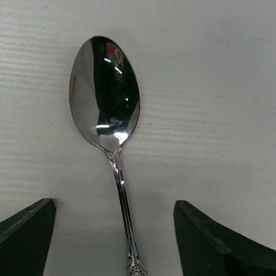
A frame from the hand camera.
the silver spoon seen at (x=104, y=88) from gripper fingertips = 0.06m
